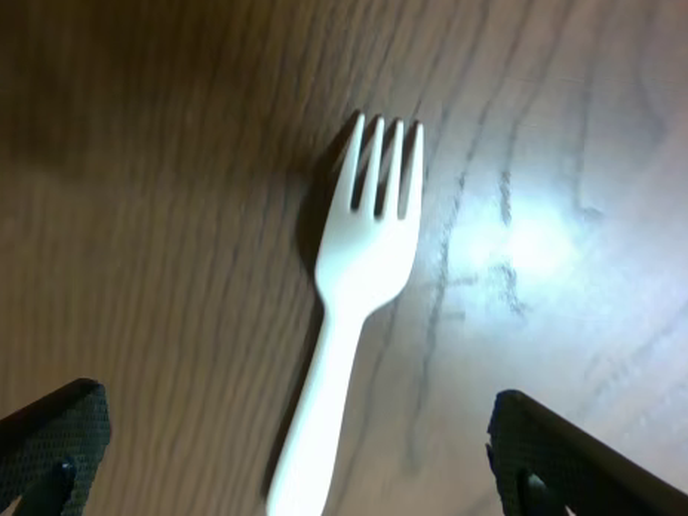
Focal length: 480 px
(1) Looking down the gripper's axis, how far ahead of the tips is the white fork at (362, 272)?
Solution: 4.3 centimetres
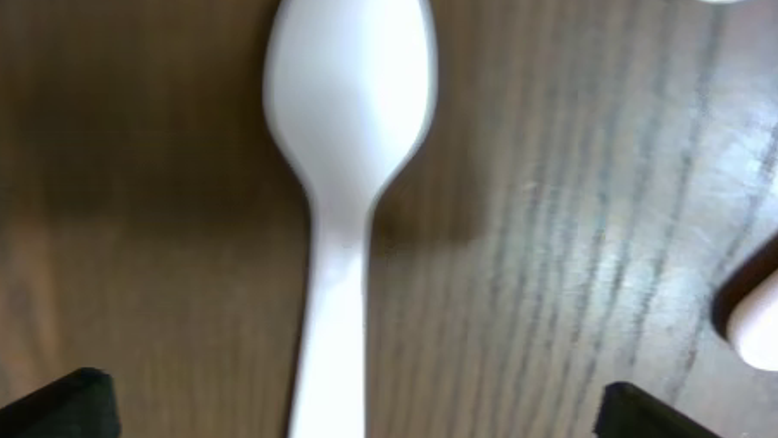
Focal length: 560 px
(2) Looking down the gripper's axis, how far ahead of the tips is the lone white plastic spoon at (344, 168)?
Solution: 4.8 centimetres
